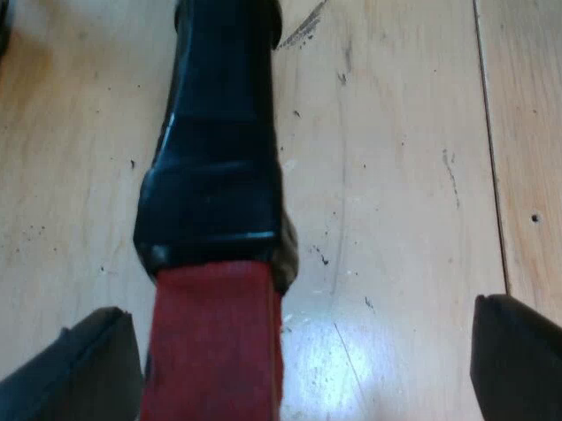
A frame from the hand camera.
the spot at pixel (x=315, y=131) distance from viewpoint: 26.7 centimeters
the spot at pixel (x=300, y=60) to the spot at pixel (x=315, y=131) straight line: 4.3 centimeters
nearer the camera, the spot at pixel (x=300, y=60) or the spot at pixel (x=484, y=256): the spot at pixel (x=484, y=256)
